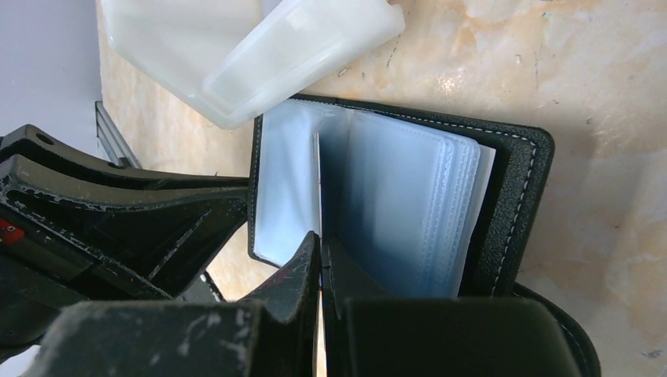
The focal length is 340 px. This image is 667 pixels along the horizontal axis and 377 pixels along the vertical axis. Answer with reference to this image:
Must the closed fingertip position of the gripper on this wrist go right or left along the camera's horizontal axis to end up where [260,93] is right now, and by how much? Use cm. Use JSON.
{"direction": "left", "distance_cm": 2.8}

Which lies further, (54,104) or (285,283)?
(54,104)

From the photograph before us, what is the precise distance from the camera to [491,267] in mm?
109

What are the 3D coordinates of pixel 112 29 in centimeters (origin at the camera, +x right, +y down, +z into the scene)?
(-9.8, -7.2, 14.9)

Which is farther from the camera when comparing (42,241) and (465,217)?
(42,241)

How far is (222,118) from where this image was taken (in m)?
0.175

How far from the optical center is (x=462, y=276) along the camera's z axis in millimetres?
117

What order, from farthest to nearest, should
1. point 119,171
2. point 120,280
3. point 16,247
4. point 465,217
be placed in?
1. point 119,171
2. point 120,280
3. point 16,247
4. point 465,217

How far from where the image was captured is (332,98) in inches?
6.26

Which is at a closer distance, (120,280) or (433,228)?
(433,228)

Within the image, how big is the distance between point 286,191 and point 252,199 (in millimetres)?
28

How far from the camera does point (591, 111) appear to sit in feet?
0.298

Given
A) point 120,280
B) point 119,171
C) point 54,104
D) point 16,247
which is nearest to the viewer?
point 16,247

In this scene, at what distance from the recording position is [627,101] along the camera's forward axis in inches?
3.35

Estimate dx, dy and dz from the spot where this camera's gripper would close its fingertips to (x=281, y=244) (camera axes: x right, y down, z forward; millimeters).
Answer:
(-25, 9, 39)

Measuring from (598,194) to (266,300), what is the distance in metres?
0.092

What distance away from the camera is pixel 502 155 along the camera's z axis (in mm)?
106

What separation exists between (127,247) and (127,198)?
2.6 cm

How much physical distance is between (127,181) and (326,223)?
111 mm

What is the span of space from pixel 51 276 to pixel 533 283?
0.610ft

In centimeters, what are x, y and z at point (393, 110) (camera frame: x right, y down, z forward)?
(2.3, -3.2, 13.3)

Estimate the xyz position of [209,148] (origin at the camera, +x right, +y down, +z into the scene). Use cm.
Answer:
(-10.3, -3.5, 28.1)

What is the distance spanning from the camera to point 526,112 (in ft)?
0.336

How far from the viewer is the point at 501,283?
0.350 ft

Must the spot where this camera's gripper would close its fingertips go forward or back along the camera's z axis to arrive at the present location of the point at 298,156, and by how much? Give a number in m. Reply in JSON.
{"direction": "forward", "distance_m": 0.023}

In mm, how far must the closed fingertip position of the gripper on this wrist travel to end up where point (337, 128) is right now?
49

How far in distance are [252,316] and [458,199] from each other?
0.298ft
